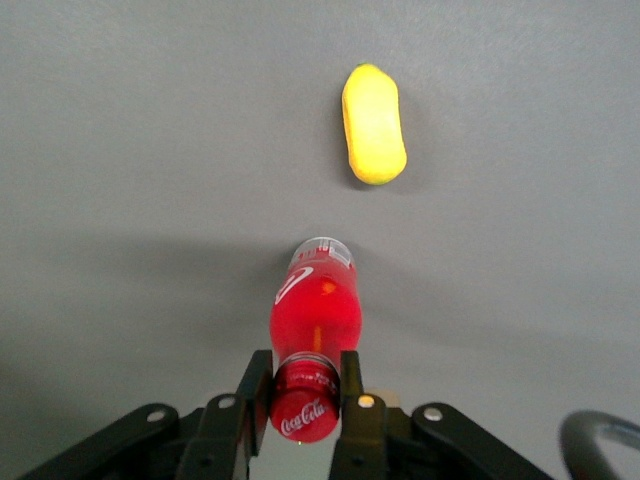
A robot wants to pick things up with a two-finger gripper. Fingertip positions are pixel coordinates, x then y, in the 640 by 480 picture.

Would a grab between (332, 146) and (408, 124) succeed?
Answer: Yes

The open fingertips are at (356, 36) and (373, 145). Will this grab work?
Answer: No

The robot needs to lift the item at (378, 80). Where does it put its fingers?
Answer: [[331, 134], [408, 120]]

